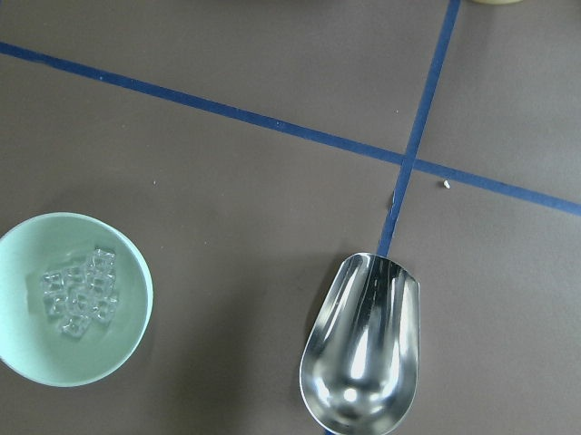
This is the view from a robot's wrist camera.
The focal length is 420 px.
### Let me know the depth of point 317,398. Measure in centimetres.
34.2 centimetres.

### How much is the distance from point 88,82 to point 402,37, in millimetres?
285 millimetres.

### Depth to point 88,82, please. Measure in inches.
14.9 inches.

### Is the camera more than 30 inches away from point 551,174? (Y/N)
N.

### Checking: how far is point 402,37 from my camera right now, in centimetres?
37.6 centimetres.

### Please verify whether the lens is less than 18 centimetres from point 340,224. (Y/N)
N.

